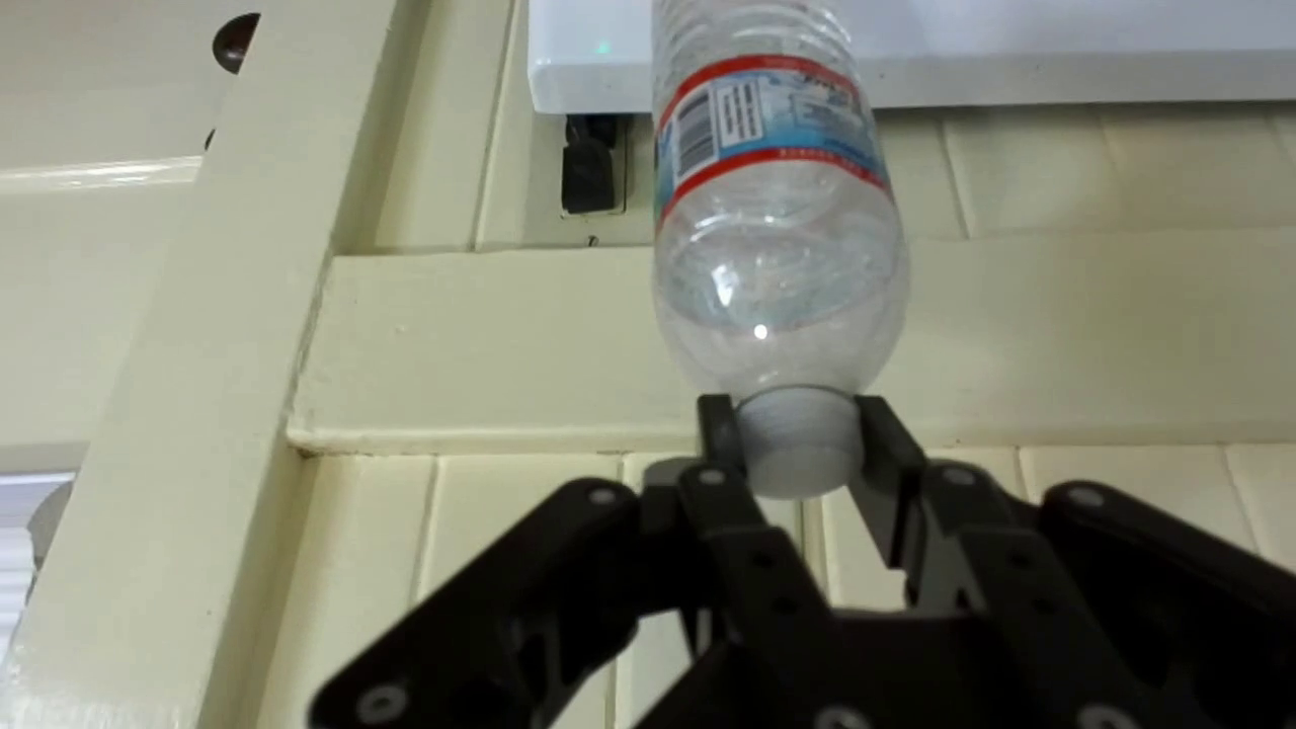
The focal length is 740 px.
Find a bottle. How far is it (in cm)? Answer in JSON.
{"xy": [781, 256], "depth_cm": 16.7}
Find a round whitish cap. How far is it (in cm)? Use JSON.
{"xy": [798, 421], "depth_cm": 15.6}
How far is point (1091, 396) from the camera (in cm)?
30.9
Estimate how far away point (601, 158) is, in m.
0.38
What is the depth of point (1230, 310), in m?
0.32
